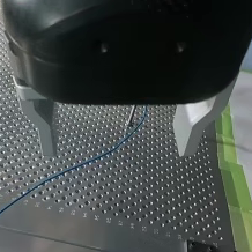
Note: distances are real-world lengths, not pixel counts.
Euclidean point x=39, y=197–point x=34, y=238: 0.077 m
more remote of point x=18, y=236 and point x=4, y=65: point x=4, y=65
measured depth of point x=39, y=197: 0.570 m
